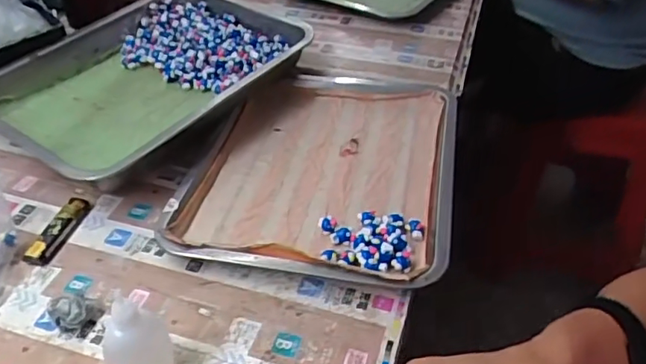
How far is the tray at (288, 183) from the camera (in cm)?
58.1
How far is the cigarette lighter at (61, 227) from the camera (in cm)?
52.2
